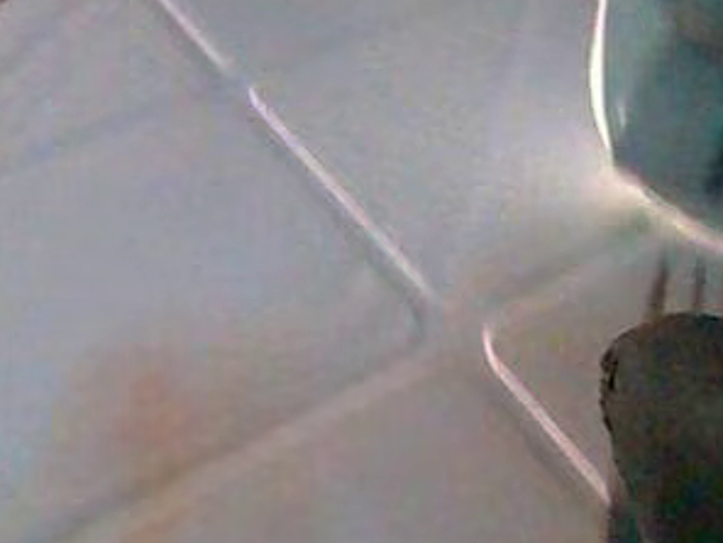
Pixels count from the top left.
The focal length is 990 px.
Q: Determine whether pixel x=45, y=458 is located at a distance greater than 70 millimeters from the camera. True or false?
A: true
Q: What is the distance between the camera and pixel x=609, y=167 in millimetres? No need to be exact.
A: The depth is 186 millimeters.
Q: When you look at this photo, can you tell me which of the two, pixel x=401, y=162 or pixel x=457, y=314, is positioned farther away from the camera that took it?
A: Farther: pixel x=401, y=162
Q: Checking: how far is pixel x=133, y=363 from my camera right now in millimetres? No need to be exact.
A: That's 149 millimeters.
